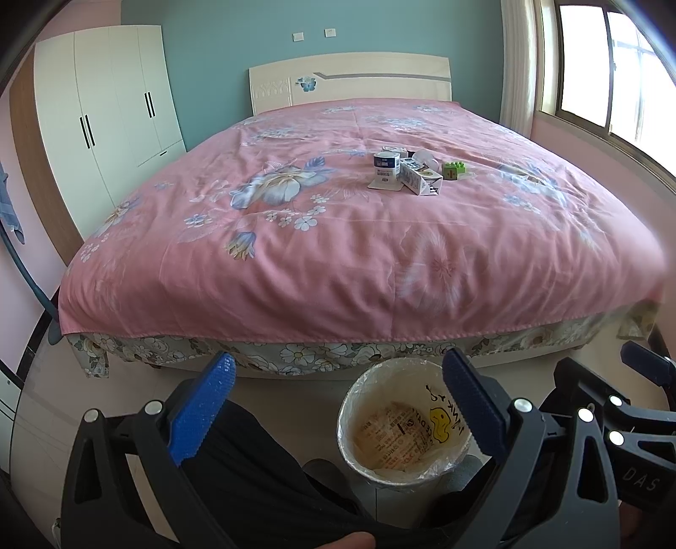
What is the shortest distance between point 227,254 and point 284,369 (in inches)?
9.73

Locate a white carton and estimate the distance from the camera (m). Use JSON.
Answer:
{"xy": [420, 180], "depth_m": 0.401}

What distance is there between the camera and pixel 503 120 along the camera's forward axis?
5.523 ft

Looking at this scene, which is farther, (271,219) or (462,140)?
(462,140)

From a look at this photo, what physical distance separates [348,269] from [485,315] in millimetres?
227

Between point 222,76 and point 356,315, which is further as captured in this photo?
point 222,76

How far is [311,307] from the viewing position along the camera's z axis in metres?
0.349

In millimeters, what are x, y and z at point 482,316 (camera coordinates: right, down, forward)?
(221, 57, 359)

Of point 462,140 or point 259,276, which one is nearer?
point 259,276

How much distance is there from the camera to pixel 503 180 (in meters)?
0.461

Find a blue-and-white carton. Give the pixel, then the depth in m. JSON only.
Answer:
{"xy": [385, 165], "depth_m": 0.420}

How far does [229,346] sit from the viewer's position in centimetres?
42.6

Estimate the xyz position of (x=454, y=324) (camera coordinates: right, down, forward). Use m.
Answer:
(0.177, 0.068, 0.372)

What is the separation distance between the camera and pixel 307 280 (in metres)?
0.341

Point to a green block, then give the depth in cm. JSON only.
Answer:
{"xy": [454, 170], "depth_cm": 47.6}

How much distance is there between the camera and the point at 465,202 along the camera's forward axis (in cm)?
40.0

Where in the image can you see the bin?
(405, 472)

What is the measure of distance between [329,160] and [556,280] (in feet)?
1.822

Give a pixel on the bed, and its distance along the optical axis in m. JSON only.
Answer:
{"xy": [338, 262], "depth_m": 0.340}

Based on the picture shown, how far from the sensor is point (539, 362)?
27.33 inches

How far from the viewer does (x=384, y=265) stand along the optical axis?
34.1 cm

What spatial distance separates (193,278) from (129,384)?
91.8cm
